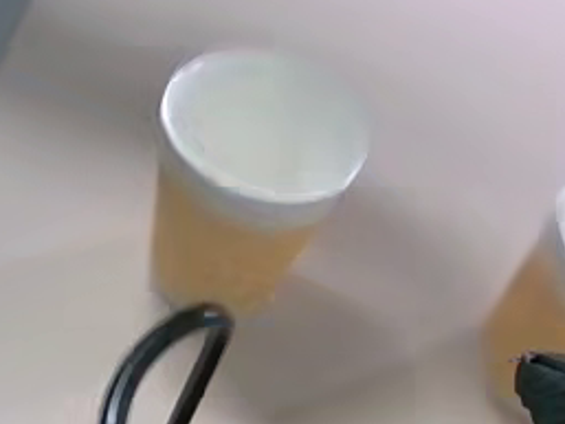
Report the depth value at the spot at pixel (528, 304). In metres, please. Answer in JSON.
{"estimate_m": 0.341}
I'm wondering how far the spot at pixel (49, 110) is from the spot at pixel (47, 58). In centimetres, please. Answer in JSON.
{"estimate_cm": 3.8}
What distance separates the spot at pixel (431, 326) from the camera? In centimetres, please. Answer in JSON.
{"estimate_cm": 37.4}
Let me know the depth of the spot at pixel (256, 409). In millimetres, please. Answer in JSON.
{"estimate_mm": 323}
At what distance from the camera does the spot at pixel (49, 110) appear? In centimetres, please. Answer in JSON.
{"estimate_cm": 39.9}
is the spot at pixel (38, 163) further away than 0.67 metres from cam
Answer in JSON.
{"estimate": false}
